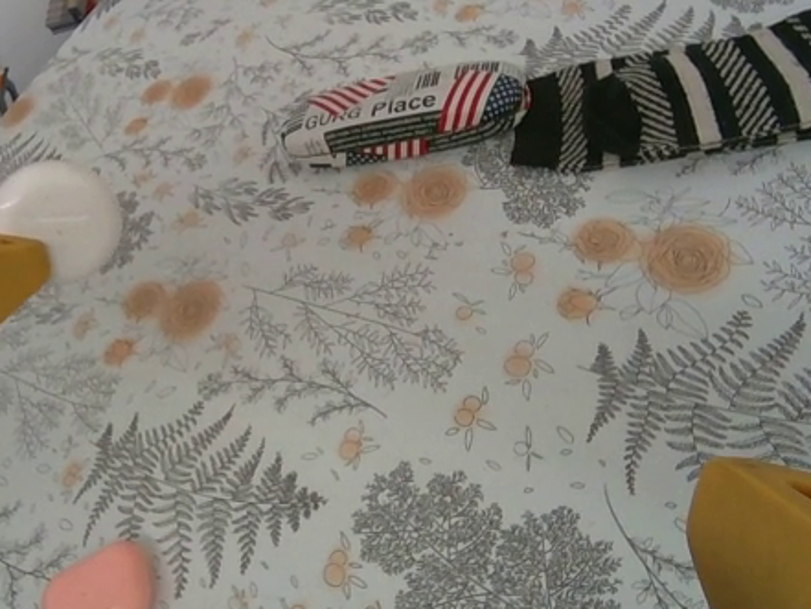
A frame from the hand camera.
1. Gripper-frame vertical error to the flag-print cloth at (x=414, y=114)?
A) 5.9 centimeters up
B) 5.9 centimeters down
B
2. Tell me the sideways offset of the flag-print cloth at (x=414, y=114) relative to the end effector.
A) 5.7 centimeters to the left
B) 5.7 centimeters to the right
B
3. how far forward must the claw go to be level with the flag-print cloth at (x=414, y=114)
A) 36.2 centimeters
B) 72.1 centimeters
A
